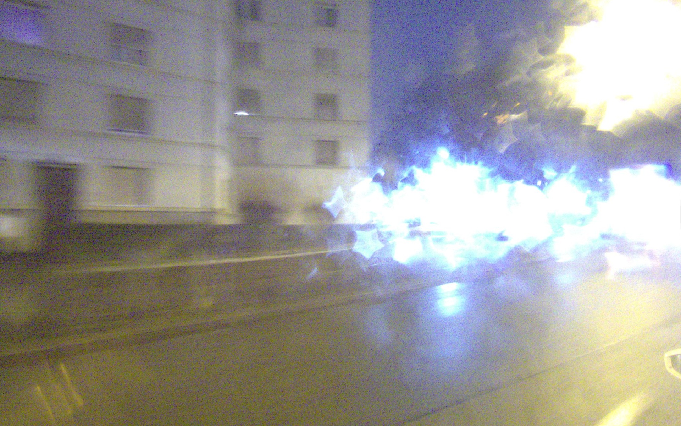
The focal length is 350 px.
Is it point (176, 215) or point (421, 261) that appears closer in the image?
point (421, 261)

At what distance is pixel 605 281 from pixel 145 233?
37.7 feet

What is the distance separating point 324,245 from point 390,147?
30.4 m

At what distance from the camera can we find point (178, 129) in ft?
53.7

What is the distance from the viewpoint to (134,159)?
1550 centimetres

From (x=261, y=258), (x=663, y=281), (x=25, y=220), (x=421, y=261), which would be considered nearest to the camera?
(x=663, y=281)

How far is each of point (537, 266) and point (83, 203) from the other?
1720cm

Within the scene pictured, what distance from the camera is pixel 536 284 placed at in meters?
7.61

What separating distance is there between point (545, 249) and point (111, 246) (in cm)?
1554

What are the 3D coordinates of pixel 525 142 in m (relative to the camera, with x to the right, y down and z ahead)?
(15.43, -5.88, 29.47)

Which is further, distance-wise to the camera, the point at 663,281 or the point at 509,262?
the point at 509,262

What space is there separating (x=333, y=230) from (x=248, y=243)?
4431 mm

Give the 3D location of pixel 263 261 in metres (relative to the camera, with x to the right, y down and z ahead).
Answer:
(-2.66, 1.47, 11.70)

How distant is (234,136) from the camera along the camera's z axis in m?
22.5

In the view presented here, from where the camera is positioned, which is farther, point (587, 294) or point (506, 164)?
point (506, 164)

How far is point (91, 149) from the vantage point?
48.3 ft

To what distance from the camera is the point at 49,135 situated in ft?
46.0

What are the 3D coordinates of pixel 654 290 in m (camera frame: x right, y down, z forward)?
(5.83, 1.34, 6.53)

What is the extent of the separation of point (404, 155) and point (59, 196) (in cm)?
3614

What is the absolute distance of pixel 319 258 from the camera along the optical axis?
1196 centimetres

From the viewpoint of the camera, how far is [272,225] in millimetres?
12447

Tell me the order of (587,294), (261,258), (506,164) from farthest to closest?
(506,164), (261,258), (587,294)

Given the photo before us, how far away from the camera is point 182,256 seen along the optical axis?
10296mm
